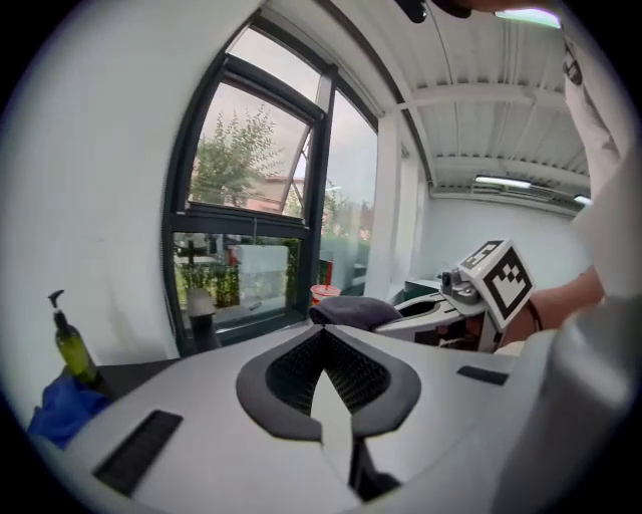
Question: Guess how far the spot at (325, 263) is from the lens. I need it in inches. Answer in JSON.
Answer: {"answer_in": 48.6}

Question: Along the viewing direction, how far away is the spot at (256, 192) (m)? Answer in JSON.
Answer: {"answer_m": 0.735}

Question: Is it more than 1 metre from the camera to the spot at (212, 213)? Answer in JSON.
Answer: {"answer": false}

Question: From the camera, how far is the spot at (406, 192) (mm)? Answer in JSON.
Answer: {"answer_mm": 2120}

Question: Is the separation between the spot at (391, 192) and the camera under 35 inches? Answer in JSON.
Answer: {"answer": false}

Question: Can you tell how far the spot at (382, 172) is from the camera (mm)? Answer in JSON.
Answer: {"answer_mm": 1400}

